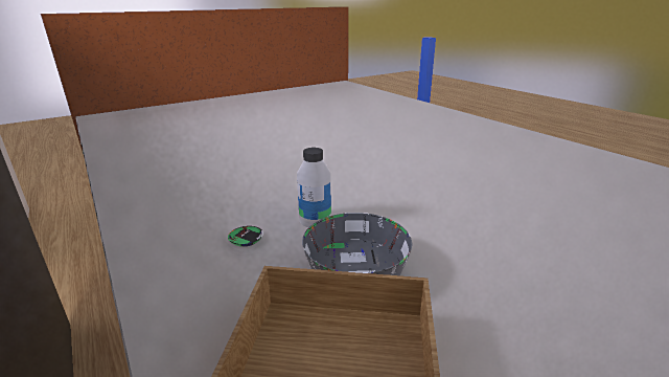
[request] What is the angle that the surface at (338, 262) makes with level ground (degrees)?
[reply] 0 degrees
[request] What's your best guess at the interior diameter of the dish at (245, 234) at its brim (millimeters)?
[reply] 48 mm
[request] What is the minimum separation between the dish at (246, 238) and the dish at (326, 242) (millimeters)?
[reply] 84 mm
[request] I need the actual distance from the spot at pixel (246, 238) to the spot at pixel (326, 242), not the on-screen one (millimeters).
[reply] 124 mm
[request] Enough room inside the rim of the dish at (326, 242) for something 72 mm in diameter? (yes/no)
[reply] Yes
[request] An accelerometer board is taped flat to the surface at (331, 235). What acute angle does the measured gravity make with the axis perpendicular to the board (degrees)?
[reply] 73 degrees
